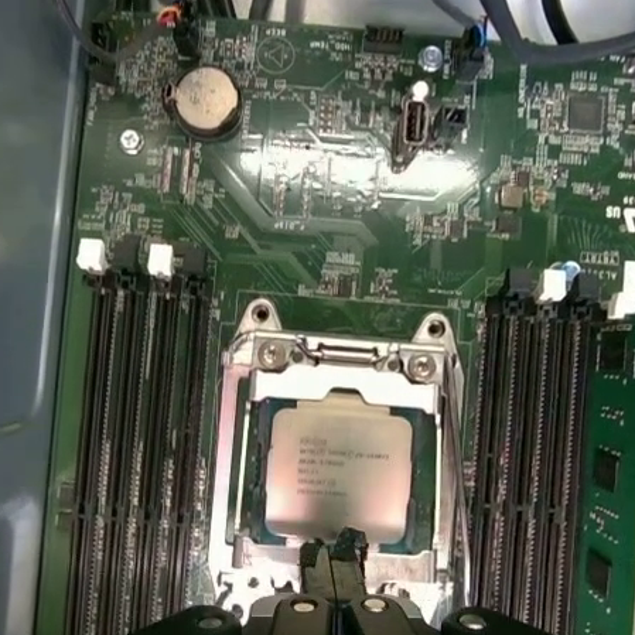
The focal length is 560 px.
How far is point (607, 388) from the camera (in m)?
0.165
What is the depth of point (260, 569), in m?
0.173
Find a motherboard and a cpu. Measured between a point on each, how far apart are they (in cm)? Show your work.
Motherboard: at (311, 201), depth ≈ 18.2 cm
Cpu: at (337, 470), depth ≈ 17.0 cm
Offset across the image ≈ 8.5 cm
Depth offset = 18.2 − 17.0 = 1.2 cm
Distance = √(offset across the image² + depth offset²) = √(8.5² + 1.2²) = 8.6 cm
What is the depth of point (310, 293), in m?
0.181
